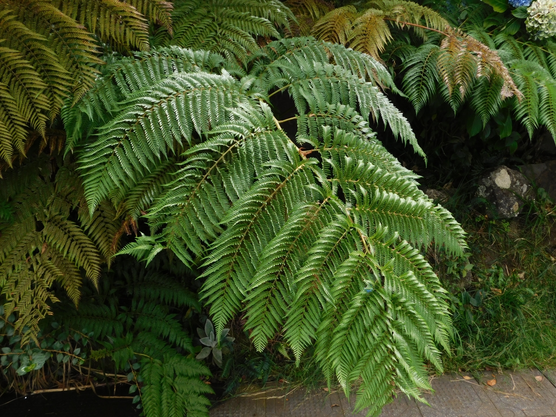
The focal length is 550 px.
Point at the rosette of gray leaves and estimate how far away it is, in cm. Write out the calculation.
Position in the image: (213, 343)
Edges: (206, 319), (219, 366)
Apparent size = √((219 − 206)² + (366 − 319)²) = 49 px
Real size ≈ 24.6 cm
Distance from the camera = focal length × real size ÷ apparent size = 550 × 24.6 ÷ 49 = 276.1 cm
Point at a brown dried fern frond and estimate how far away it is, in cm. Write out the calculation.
Position in the image: (470, 64)
Edges: (440, 47), (522, 94)
Apparent size = √((522 − 440)² + (94 − 47)²) = 95 px
Real size ≈ 45.3 cm
Distance from the camera = focal length × real size ÷ apparent size = 550 × 45.3 ÷ 95 = 262.3 cm
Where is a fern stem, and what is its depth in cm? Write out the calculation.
Position in the image: (416, 25)
Edges: (383, 17), (447, 34)
Apparent size = √((447 − 383)² + (34 − 17)²) = 66 px
Real size ≈ 33.6 cm
Distance from the camera = focal length × real size ÷ apparent size = 550 × 33.6 ÷ 66 = 280.0 cm
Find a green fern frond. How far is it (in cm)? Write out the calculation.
Position in the image: (421, 75)
Edges: (416, 112), (426, 44)
Apparent size = √((426 − 416)² + (112 − 44)²) = 69 px
Real size ≈ 34.2 cm
Distance from the camera = focal length × real size ÷ apparent size = 550 × 34.2 ÷ 69 = 272.6 cm
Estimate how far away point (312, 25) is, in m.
2.83
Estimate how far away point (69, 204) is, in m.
2.29
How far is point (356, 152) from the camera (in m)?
2.07
